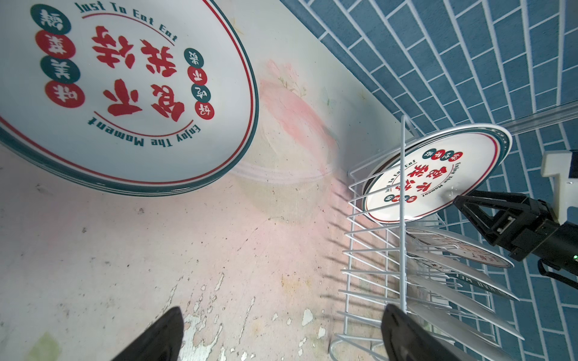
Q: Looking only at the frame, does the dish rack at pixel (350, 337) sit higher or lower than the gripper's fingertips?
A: lower
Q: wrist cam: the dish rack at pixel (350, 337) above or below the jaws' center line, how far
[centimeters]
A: 23.8 down
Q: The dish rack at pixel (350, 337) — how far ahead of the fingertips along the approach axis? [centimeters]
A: 12.9
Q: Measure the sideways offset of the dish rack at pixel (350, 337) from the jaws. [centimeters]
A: 11.1 to the right
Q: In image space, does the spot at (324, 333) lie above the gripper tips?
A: no
